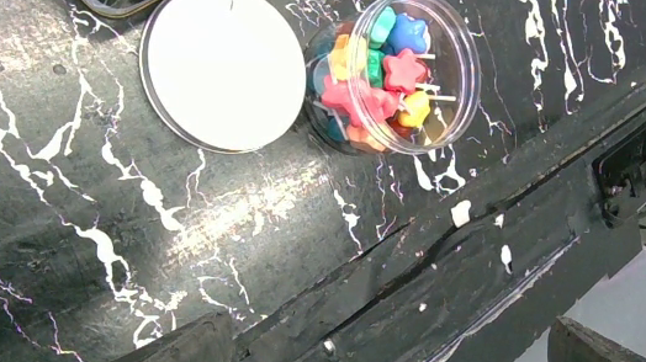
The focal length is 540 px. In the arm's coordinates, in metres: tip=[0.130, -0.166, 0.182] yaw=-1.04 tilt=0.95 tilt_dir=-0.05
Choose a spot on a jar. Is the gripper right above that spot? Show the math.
Jar: pixel (392, 58)
Going straight down, the gripper lands at: (196, 260)
Offset right in the picture ≈ 0.092 m
Offset up in the picture ≈ 0.108 m
Picture right, in the arm's axes = (cos(yaw), sin(yaw)) = (cos(-1.04), sin(-1.04)) = (0.506, -0.862)
Picture up, in the arm's axes = (-sin(yaw), cos(yaw)) = (0.862, 0.506)
Move = offset right × picture right + offset up × picture up = 0.092 × (0.506, -0.862) + 0.108 × (0.862, 0.506) = (0.140, -0.025) m
New position = tip + move = (0.130, -0.166) + (0.140, -0.025) = (0.270, -0.191) m
Distance to move = √(0.140² + (-0.025)²) = 0.142 m
Lined up (within 0.02 m)? 0.142 ≥ 0.02, so no
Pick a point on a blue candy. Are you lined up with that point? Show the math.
Blue candy: pixel (411, 27)
Going straight down, the gripper lands at: (196, 260)
Offset right in the picture ≈ 0.103 m
Offset up in the picture ≈ 0.125 m
Picture right, in the arm's axes = (cos(yaw), sin(yaw)) = (cos(-1.04), sin(-1.04)) = (0.506, -0.862)
Picture up, in the arm's axes = (-sin(yaw), cos(yaw)) = (0.862, 0.506)
Move = offset right × picture right + offset up × picture up = 0.103 × (0.506, -0.862) + 0.125 × (0.862, 0.506) = (0.160, -0.026) m
New position = tip + move = (0.130, -0.166) + (0.160, -0.026) = (0.290, -0.192) m
Distance to move = √(0.160² + (-0.026)²) = 0.162 m
Lined up (within 0.02 m)? 0.162 ≥ 0.02, so no
